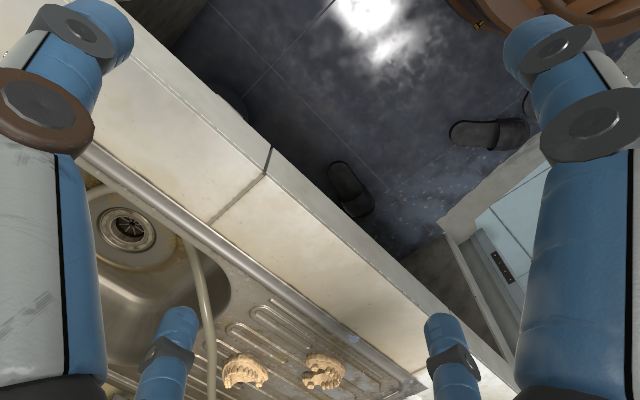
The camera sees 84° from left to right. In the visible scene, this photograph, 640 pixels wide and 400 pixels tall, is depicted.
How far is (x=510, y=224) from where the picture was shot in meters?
1.373

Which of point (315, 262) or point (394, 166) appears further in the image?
point (394, 166)

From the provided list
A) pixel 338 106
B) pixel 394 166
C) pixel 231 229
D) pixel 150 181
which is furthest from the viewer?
pixel 394 166

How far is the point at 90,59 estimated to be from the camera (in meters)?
0.097

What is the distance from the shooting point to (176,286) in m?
0.684

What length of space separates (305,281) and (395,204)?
2.886 feet

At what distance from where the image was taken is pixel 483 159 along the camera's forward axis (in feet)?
4.027

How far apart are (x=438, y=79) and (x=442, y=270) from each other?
65.8 centimetres

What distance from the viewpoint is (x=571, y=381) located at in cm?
4.9

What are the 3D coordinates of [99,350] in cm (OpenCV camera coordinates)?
(-3.5, 2.4, 5.6)

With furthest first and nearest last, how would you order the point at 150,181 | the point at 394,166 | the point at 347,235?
1. the point at 394,166
2. the point at 347,235
3. the point at 150,181

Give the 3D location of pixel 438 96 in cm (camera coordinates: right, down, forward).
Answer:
(37.3, -32.6, 111.3)

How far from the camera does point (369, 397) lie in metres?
0.676

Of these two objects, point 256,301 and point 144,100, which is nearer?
point 144,100

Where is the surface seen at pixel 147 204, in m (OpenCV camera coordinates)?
(-0.218, 0.006, 0.446)

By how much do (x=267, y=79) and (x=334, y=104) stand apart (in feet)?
0.727

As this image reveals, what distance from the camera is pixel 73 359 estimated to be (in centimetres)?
5.1

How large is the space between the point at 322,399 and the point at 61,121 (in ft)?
2.390

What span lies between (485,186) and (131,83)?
1.215 meters

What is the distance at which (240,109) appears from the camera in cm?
104.6

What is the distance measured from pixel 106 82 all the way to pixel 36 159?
1.178ft

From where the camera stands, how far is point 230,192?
430 millimetres

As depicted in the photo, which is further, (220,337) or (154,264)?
(154,264)
